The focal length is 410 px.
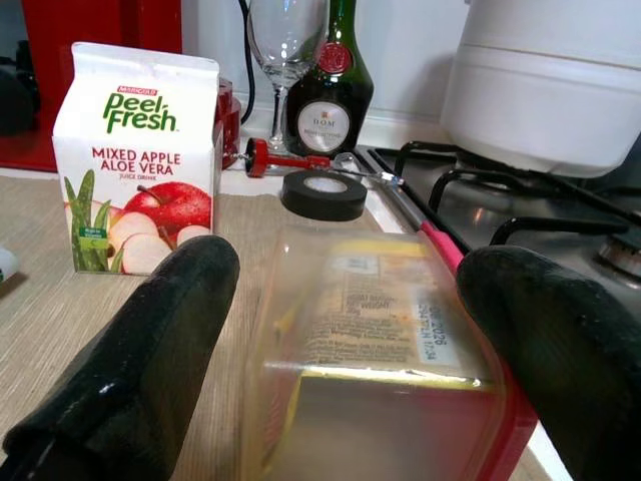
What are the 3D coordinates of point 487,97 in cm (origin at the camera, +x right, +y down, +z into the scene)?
(15.5, -12.8, 37.7)

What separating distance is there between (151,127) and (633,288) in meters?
0.293

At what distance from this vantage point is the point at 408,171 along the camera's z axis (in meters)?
0.433

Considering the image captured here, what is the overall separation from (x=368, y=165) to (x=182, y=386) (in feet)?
1.273

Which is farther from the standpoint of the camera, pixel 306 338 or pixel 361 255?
pixel 361 255

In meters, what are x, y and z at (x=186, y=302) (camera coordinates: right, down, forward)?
(-0.023, 0.012, 0.071)

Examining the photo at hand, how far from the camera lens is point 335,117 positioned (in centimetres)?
42.6

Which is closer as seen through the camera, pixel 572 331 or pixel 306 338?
pixel 572 331

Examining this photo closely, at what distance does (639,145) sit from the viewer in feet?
1.262

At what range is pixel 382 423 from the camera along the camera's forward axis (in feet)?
0.297

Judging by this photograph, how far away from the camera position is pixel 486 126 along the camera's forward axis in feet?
1.251

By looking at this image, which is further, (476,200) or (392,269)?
(476,200)

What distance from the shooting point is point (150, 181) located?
184mm

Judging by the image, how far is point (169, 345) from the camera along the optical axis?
2.51 inches

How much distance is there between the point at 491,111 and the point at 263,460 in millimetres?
366

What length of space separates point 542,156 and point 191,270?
1.212 feet

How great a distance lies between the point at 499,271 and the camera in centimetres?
8.9

